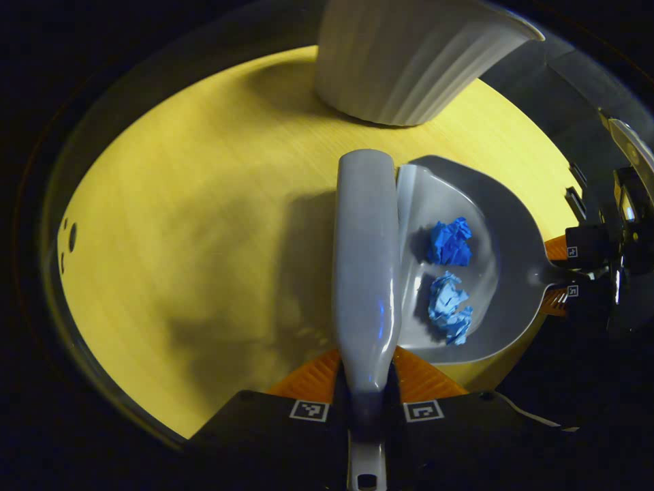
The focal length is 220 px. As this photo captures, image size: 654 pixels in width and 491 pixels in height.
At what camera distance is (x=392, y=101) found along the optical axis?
0.156 m

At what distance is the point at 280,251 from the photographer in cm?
18.8

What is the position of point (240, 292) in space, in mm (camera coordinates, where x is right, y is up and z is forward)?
(-79, -46, 179)

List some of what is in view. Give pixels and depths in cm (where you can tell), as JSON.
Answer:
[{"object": "bin", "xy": [402, 58]}, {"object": "small grey broom", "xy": [364, 259], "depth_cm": 10.9}]

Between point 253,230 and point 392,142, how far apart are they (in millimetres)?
182

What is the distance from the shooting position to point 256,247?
0.186m

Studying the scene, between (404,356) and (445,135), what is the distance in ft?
0.940

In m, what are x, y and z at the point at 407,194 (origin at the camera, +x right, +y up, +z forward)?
(0.077, 0.058, 0.197)

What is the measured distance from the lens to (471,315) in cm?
17.6

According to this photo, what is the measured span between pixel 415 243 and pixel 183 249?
0.226 metres

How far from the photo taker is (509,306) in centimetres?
15.8

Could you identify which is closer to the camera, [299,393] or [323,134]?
[299,393]

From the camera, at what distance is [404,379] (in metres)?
0.087

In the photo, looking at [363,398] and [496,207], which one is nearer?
[363,398]

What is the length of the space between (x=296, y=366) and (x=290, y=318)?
0.053 meters

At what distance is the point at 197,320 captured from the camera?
0.176 meters

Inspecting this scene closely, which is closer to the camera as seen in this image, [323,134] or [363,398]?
[363,398]

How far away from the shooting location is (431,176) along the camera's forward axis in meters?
0.203
